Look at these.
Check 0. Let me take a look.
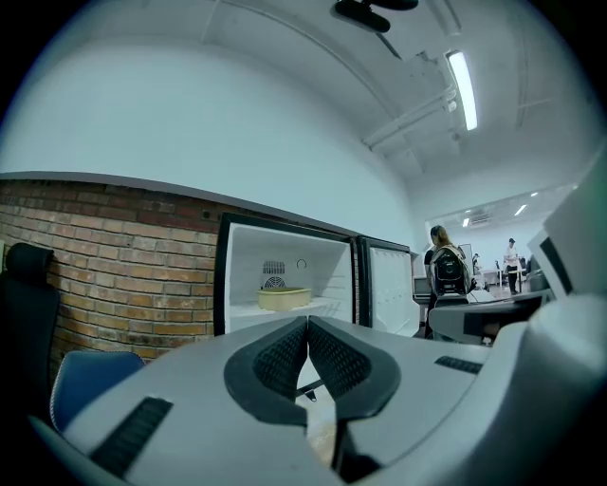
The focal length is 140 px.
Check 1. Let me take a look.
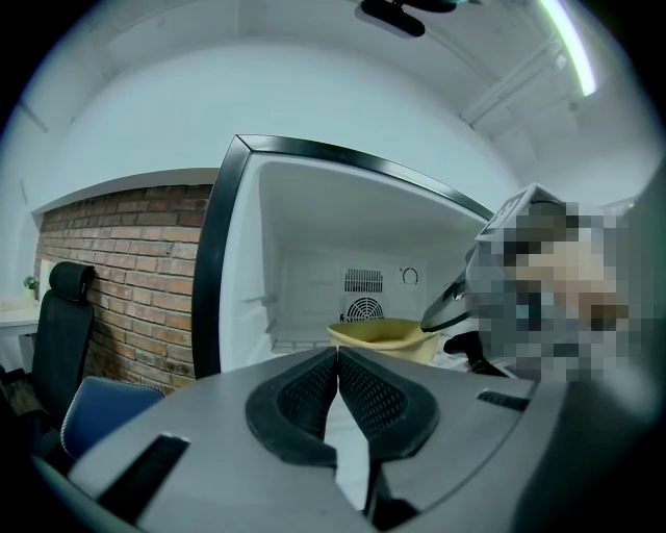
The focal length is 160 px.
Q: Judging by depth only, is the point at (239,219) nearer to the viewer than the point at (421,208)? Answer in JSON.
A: {"estimate": true}
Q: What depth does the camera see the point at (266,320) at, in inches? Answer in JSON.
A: {"estimate_in": 7.5}
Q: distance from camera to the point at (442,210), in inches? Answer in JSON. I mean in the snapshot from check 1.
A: {"estimate_in": 5.9}
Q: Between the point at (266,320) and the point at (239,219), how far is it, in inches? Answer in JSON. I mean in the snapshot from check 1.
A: {"estimate_in": 5.6}
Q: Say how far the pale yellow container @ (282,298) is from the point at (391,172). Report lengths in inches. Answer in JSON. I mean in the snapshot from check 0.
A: {"estimate_in": 111.8}
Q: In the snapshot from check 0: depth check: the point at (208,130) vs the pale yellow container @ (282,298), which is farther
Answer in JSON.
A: {"estimate": "point at (208,130)"}
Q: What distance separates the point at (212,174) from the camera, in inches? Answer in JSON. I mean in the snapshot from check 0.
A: {"estimate_in": 22.1}
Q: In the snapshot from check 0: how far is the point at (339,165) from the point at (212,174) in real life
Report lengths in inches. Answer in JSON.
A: {"estimate_in": 41.5}
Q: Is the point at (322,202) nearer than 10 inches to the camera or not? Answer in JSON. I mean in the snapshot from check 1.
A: {"estimate": true}
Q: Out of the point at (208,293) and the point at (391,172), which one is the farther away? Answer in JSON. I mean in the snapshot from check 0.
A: {"estimate": "point at (391,172)"}
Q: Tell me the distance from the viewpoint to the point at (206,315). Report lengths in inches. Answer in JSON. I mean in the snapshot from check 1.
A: {"estimate_in": 3.2}
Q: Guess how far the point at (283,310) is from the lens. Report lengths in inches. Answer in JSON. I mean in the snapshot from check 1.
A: {"estimate_in": 11.6}
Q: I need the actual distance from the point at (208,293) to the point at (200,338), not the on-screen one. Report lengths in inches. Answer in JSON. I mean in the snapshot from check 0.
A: {"estimate_in": 8.7}
